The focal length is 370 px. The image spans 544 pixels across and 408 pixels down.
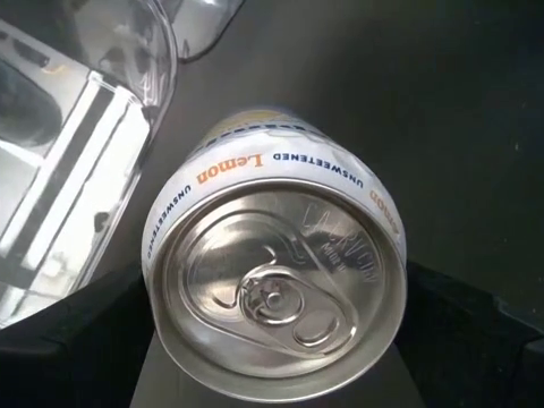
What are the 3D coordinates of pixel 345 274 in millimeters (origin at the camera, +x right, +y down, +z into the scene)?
(16, 16, 82)

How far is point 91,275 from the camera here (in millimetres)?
191

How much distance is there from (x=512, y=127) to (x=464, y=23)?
0.249ft

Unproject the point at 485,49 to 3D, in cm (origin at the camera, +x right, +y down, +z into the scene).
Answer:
(13.9, -10.1, 25.2)

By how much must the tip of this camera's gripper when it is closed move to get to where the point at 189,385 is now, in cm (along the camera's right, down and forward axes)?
(-4.8, 8.4, 9.6)

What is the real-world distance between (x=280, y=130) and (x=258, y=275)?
0.110ft

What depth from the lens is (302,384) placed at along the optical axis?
8.7cm

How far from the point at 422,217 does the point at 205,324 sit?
0.635 feet

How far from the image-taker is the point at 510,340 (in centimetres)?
6.4

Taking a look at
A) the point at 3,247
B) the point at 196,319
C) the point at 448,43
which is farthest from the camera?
the point at 448,43

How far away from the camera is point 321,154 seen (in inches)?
3.19

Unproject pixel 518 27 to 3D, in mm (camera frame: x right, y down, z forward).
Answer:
(162, -117, 258)

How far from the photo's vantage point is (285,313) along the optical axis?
8.3 cm

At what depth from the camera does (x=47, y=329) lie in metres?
0.058

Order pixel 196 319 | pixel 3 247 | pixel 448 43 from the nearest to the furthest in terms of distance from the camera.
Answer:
pixel 196 319 < pixel 3 247 < pixel 448 43

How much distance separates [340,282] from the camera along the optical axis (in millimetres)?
83

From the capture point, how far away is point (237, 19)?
20.9 centimetres

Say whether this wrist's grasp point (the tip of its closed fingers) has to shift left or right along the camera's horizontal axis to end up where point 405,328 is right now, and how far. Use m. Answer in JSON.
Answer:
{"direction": "right", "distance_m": 0.032}

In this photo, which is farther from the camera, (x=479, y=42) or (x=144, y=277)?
(x=479, y=42)

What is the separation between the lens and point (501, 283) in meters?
0.258

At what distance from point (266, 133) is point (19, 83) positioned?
168 mm

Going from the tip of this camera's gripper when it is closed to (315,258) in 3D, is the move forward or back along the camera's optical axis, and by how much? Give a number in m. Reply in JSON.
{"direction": "back", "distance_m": 0.029}

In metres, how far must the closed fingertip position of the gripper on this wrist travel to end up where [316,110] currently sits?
0.138

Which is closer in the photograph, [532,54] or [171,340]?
[171,340]

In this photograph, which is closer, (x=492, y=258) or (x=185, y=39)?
(x=185, y=39)

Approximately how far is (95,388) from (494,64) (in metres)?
0.289

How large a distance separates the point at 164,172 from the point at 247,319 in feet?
0.447
